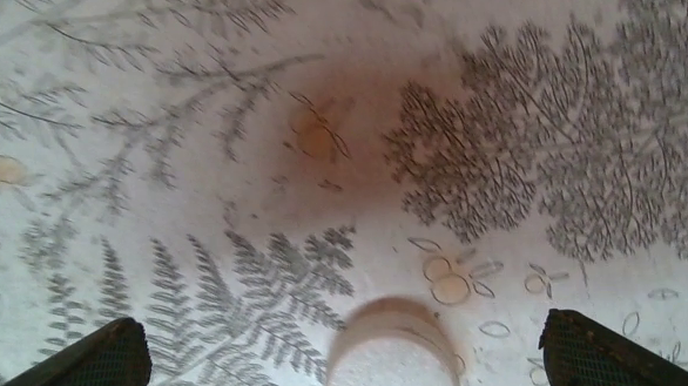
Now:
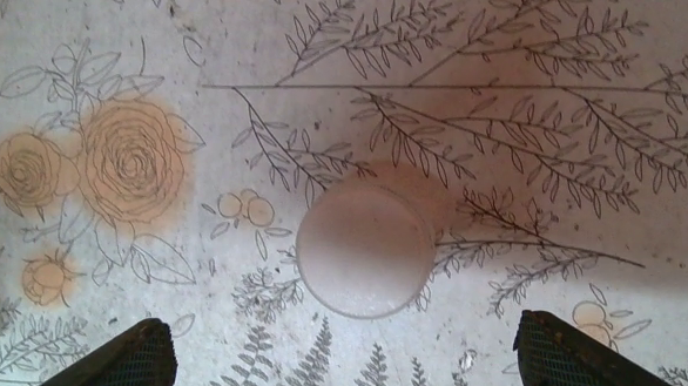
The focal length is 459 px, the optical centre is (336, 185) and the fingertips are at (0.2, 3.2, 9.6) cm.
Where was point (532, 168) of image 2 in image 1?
[197, 17]
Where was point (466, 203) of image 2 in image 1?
[161, 75]
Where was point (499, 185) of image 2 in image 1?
[178, 46]
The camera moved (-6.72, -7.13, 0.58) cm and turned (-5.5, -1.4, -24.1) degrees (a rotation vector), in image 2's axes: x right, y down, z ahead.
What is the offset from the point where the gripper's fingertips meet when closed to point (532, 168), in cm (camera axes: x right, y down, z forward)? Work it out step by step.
In image 1: (197, 17)
Lens distortion: small
With the camera's turn undone = (197, 17) rotated by (5.5, 1.4, 24.1) degrees = (296, -75)
Disparity in y = -75 - 168 = -243 px
Pixels from centre = -75 - 185 = -260 px
Depth = (focal length × move down - pixels from centre × move ahead) / disparity = (459 × (-7.13) - (-260) × 0.58) / (-243) = (-3272.67 - (-150.8)) / (-243) = -3121.87 / (-243) = 12.8 cm
Right of the camera = (x - centre x) × depth / focal length = (532 - 336) × 12.8 / 459 = 5.5 cm
Down from the camera = (y - centre y) × depth / focal length = (168 - 185) × 12.8 / 459 = -0.5 cm
From the fingertips = (right, down, depth) - fingertips = (5.5, -0.5, 12.8) - (0.2, 3.2, 9.6) = (5.3, -3.7, 3.2) cm
Between the fingers? no
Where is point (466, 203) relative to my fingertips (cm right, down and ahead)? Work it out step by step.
In image 1: (161, 75)
Lens distortion: small
With the camera's turn undone = (161, 75) rotated by (5.5, 1.4, 24.1) degrees = (238, -33)
Disparity in y = -33 - 203 = -236 px
Pixels from centre = -33 - 185 = -218 px
Depth = (focal length × move down - pixels from centre × move ahead) / disparity = (459 × (-7.13) - (-218) × 0.58) / (-236) = (-3272.67 - (-126.44)) / (-236) = -3146.23 / (-236) = 13.3 cm
Right of the camera = (x - centre x) × depth / focal length = (466 - 336) × 13.3 / 459 = 3.8 cm
Down from the camera = (y - centre y) × depth / focal length = (203 - 185) × 13.3 / 459 = 0.5 cm
From the fingertips = (right, down, depth) - fingertips = (3.8, 0.5, 13.3) - (0.2, 3.2, 9.6) = (3.6, -2.7, 3.7) cm
Between the fingers? no
